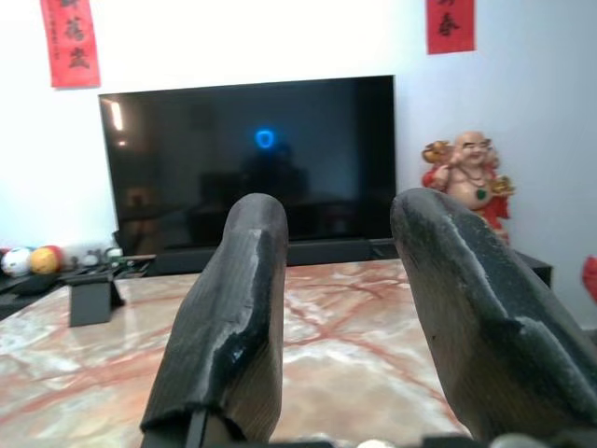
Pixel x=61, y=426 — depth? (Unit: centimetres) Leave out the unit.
35.4
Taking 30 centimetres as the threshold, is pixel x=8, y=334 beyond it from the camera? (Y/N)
Y
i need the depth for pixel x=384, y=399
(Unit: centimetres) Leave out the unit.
35.2
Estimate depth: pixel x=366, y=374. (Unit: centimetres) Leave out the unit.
39.4
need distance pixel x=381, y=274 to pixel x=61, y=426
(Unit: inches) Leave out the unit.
21.0
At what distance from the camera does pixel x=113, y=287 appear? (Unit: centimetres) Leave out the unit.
62.5
